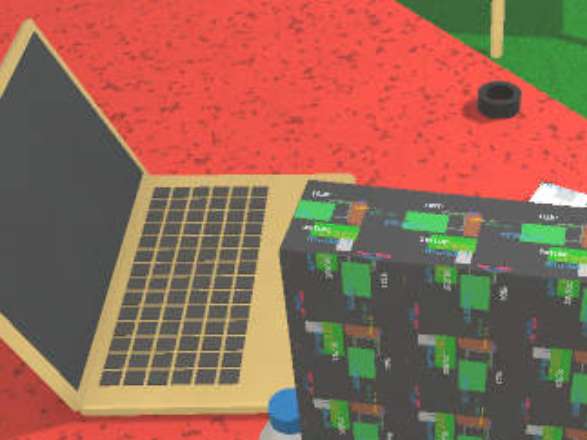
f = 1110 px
Can you tell me whether the box located at (469,388) or the laptop located at (111,253) is closer to the camera?
The box
How far does the camera sit from the spot at (193,210)?
About 108.3 cm
distance from camera to the spot at (202,286)?
About 99.4 cm
Estimate the distance between the camera and the spot at (571,197).
About 107.2 cm
Camera-to-spot at (168,210) range?
About 108.6 cm
What distance is the spot at (278,97) from the camera at?
About 125.2 cm
Where along the depth axis is the spot at (477,166), counting from the camera?
About 112.4 cm
What distance separates the spot at (66,151) from the camera?
About 100.8 cm
